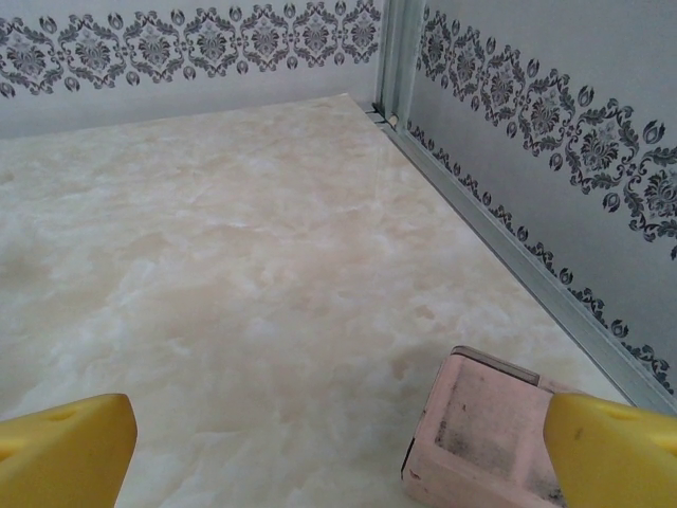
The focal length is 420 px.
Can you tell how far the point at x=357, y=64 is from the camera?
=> 20.7 in
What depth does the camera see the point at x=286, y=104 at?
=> 20.1 in
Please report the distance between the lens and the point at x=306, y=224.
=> 13.5 in
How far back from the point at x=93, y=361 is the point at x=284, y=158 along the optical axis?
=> 6.8 in
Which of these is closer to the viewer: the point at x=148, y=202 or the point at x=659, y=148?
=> the point at x=659, y=148
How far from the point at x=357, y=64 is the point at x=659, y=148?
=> 14.3 in
